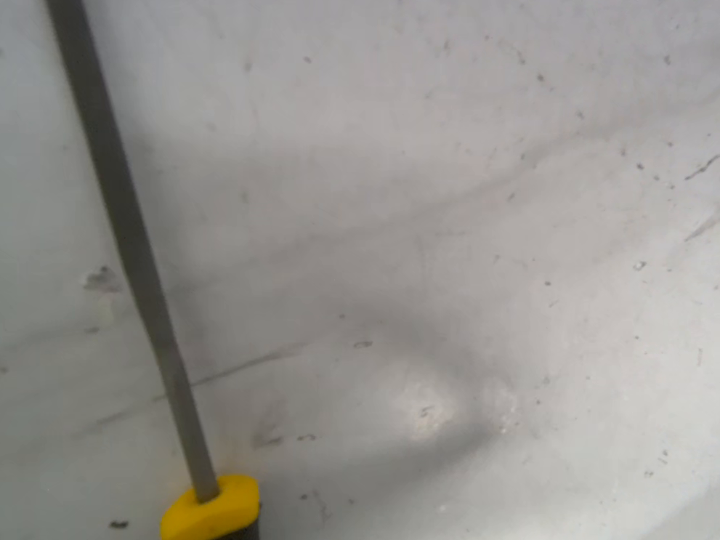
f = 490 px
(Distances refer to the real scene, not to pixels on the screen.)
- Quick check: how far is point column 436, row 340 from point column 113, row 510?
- 6.8 cm.
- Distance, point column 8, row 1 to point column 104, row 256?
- 3.6 cm.
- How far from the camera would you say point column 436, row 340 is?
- 10.5 cm.
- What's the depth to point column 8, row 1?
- 7.7 cm.
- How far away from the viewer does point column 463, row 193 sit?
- 10.1 cm.
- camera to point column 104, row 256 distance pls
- 8.6 cm.
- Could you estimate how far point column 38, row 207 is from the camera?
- 8.2 cm.
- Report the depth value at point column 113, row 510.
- 9.2 cm.
